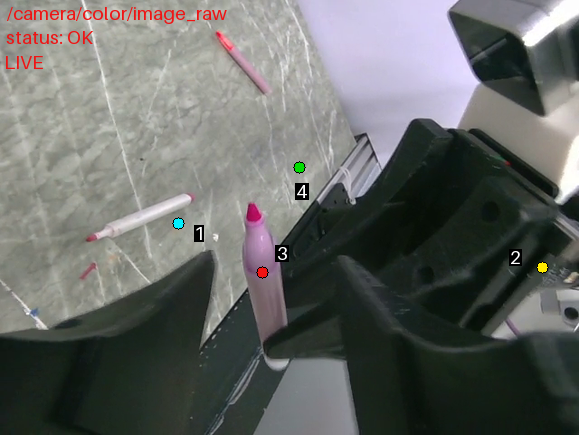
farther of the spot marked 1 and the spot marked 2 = The spot marked 1.
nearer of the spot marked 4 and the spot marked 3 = The spot marked 3.
